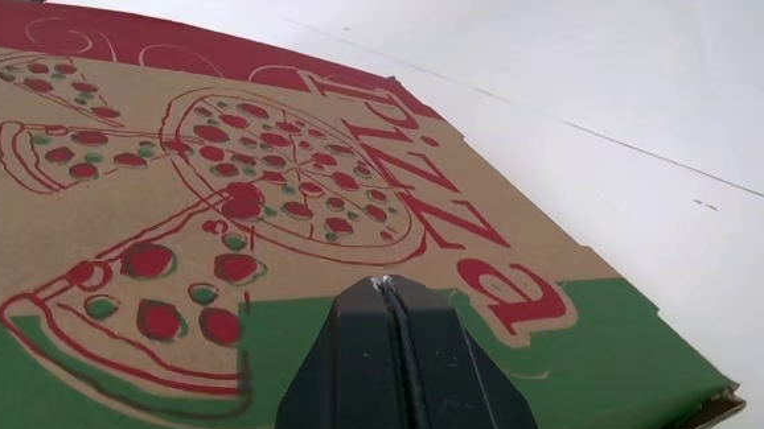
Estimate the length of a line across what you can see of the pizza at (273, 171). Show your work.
Physical size ≈ 8.3 cm
Edge pixels: (162, 127), (422, 231)
Size in the image = √((422 − 162)² + (231 − 127)²) = 280 px
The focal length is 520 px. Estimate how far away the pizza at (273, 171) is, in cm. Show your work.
Depth = focal length × physical size / size in the image = 520 × 8.3 / 280 = 15.4 cm
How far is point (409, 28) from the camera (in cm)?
42.0
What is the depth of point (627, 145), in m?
0.292
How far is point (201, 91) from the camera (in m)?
0.178
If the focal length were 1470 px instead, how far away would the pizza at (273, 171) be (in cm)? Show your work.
Depth = focal length × physical size / size in the image = 1470 × 8.3 / 280 = 43.6 cm
